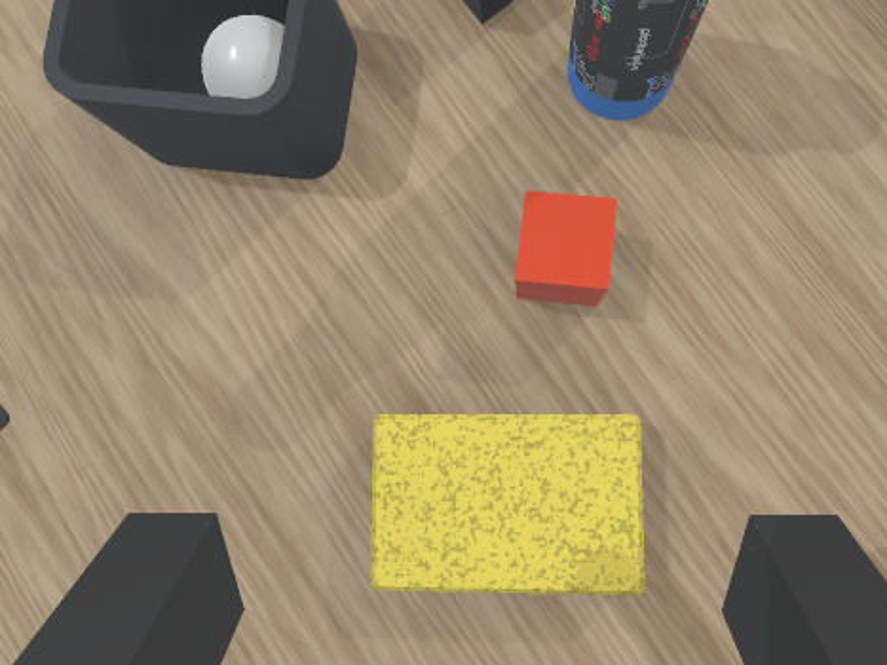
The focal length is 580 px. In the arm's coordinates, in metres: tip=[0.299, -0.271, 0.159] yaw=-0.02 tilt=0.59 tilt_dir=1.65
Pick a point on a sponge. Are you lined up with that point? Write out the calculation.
Sponge: at (508, 504)
Where the gripper would land: (507, 473)
Gap right in the picture ≈ -0.001 m
Gap up in the picture ≈ -0.012 m
Picture right, in the arm's axes = (cos(yaw), sin(yaw)) = (cos(-0.02), sin(-0.02)) = (1.000, -0.020)
Picture up, in the arm's axes = (-sin(yaw), cos(yaw)) = (0.020, 1.000)
Move = gap right × picture right + gap up × picture up = -0.001 × (1.000, -0.020) + (-0.012) × (0.020, 1.000) = (-0.001, -0.012) m
Goal = tip + move = (0.299, -0.271) + (-0.001, -0.012) = (0.298, -0.283) m
Length of the move = √((-0.001)² + (-0.012)²) = 0.012 m
Lined up (within 0.02 m)? 0.012 < 0.02, so yes
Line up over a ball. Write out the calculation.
Ball: at (242, 57)
Where the gripper would land: (507, 473)
Gap right in the picture ≈ -0.098 m
Gap up in the picture ≈ 0.151 m
Picture right, in the arm's axes = (cos(yaw), sin(yaw)) = (cos(-0.02), sin(-0.02)) = (1.000, -0.020)
Picture up, in the arm's axes = (-sin(yaw), cos(yaw)) = (0.020, 1.000)
Move = gap right × picture right + gap up × picture up = -0.098 × (1.000, -0.020) + 0.151 × (0.020, 1.000) = (-0.095, 0.153) m
Goal = tip + move = (0.299, -0.271) + (-0.095, 0.153) = (0.204, -0.118) m
Length of the move = √((-0.095)² + 0.153²) = 0.180 m
Lined up before moving (within 0.02 m)? 0.180 ≥ 0.02, so no
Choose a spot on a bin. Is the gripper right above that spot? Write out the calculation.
Bin: at (169, 59)
Where the gripper would land: (507, 473)
Gap right in the picture ≈ -0.154 m
Gap up in the picture ≈ 0.180 m
Picture right, in the arm's axes = (cos(yaw), sin(yaw)) = (cos(-0.02), sin(-0.02)) = (1.000, -0.020)
Picture up, in the arm's axes = (-sin(yaw), cos(yaw)) = (0.020, 1.000)
Move = gap right × picture right + gap up × picture up = -0.154 × (1.000, -0.020) + 0.180 × (0.020, 1.000) = (-0.150, 0.183) m
Goal = tip + move = (0.299, -0.271) + (-0.150, 0.183) = (0.149, -0.088) m
Length of the move = √((-0.150)² + 0.183²) = 0.237 m
Lined up (within 0.02 m)? 0.237 ≥ 0.02, so no
